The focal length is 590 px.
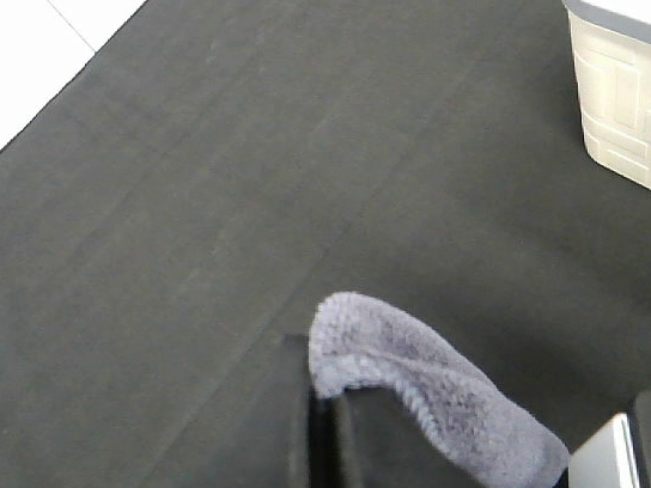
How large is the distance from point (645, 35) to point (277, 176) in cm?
40.2

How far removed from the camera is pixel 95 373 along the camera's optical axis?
2.123ft

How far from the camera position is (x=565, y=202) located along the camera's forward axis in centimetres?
53.9

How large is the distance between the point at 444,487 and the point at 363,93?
0.645 m

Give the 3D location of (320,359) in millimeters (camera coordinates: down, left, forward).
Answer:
(20, 1, 103)

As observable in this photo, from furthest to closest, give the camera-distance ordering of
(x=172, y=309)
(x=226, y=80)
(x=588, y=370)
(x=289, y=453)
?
(x=226, y=80)
(x=172, y=309)
(x=588, y=370)
(x=289, y=453)

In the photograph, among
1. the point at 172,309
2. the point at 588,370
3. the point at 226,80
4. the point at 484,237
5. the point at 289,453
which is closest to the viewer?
the point at 289,453

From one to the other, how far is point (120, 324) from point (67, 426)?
0.116 m

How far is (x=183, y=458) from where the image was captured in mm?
569

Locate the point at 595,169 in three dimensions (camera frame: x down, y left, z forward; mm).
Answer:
(-68, -244, 543)

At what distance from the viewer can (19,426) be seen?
0.655 meters

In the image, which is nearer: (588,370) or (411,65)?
(588,370)

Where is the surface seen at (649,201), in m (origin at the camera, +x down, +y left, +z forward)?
(-0.037, -0.275, 0.513)

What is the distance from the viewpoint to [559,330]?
496mm

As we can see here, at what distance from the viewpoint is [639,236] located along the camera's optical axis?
0.504 meters

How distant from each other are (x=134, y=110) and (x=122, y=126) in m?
0.028

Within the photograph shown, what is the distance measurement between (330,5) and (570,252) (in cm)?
45.3

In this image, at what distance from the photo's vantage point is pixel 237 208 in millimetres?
676

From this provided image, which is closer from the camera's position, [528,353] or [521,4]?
[528,353]

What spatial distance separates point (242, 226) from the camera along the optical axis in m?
0.662

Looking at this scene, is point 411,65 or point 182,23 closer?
point 411,65

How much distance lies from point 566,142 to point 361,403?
0.536 m

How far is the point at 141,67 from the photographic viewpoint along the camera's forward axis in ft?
2.812
